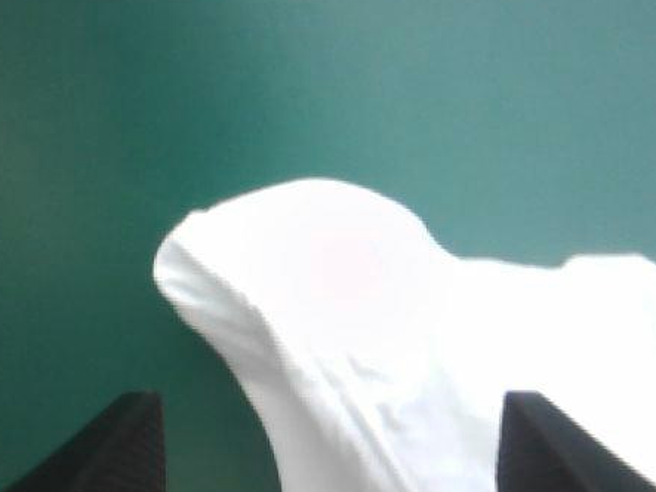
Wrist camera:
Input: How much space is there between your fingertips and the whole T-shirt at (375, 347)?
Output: The whole T-shirt lies roughly 8.9 centimeters from the fingertips.
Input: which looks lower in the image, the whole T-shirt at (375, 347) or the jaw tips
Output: In the image, the jaw tips appear lower than the whole T-shirt at (375, 347).
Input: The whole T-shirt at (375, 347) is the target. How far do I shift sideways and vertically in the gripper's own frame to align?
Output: The alignment correction needed for the whole T-shirt at (375, 347) in the tool frame is 1.2 centimeters right and 2.7 centimeters down.
